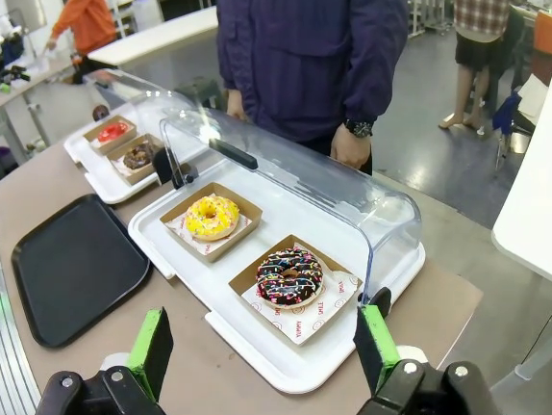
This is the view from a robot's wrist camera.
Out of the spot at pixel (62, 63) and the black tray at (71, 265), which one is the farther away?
the spot at pixel (62, 63)
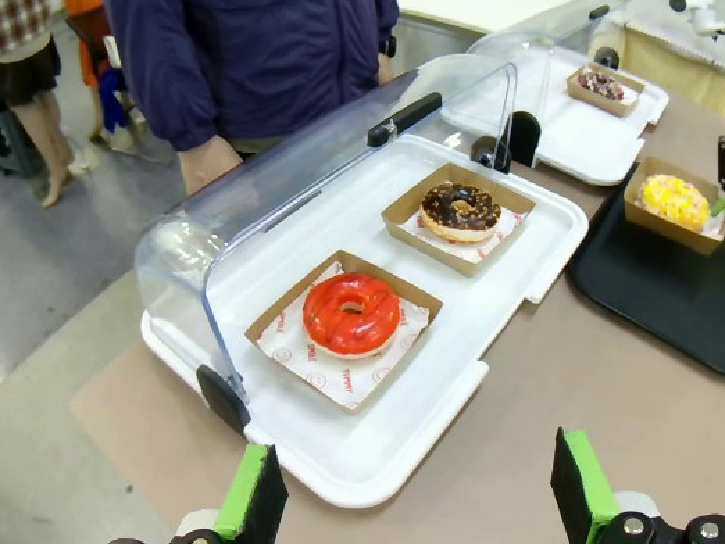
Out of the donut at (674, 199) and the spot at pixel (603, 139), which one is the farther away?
the spot at pixel (603, 139)
